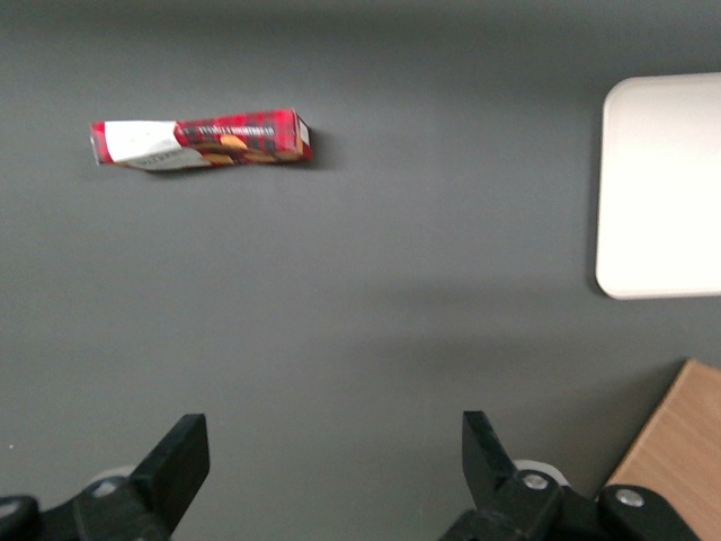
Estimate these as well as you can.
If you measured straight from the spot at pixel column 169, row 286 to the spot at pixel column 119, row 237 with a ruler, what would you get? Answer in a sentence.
The distance of the spot at pixel column 169, row 286 from the spot at pixel column 119, row 237 is about 8.9cm.
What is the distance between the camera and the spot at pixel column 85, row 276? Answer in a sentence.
Seen from the camera, the spot at pixel column 85, row 276 lies at a depth of 57.8cm.
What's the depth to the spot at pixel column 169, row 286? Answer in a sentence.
From the lens, the spot at pixel column 169, row 286 is about 57.9cm away.
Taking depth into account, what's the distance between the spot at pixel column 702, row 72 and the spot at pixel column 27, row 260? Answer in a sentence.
The spot at pixel column 702, row 72 and the spot at pixel column 27, row 260 sit about 87.7cm from each other.
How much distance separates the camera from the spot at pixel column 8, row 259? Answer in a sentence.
Relative to the camera, the spot at pixel column 8, row 259 sits at a depth of 57.5cm.
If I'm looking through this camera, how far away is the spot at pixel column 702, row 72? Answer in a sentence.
Seen from the camera, the spot at pixel column 702, row 72 lies at a depth of 51.7cm.
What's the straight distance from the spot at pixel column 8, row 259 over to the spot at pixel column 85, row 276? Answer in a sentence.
The direct distance between the spot at pixel column 8, row 259 and the spot at pixel column 85, row 276 works out to 10.2cm.
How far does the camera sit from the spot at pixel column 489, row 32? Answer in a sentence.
The distance between the lens and the spot at pixel column 489, row 32 is 51.3cm.
